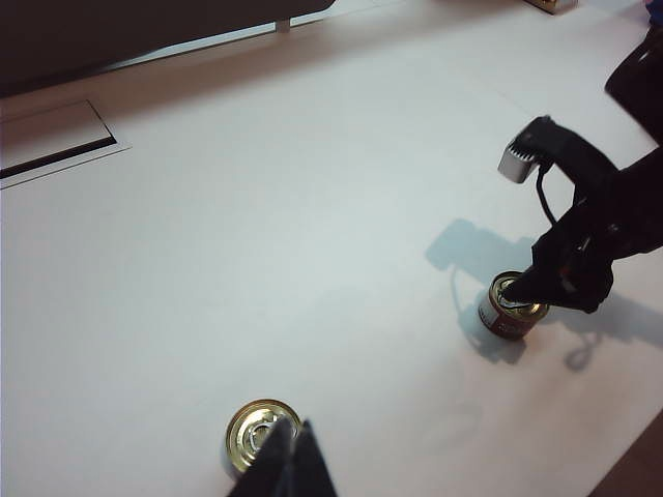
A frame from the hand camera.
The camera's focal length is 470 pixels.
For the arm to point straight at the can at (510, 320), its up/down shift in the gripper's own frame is 184mm down.
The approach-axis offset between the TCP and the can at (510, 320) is 280mm.
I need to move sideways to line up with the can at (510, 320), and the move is 161mm right.
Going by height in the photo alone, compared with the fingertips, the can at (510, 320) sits higher.
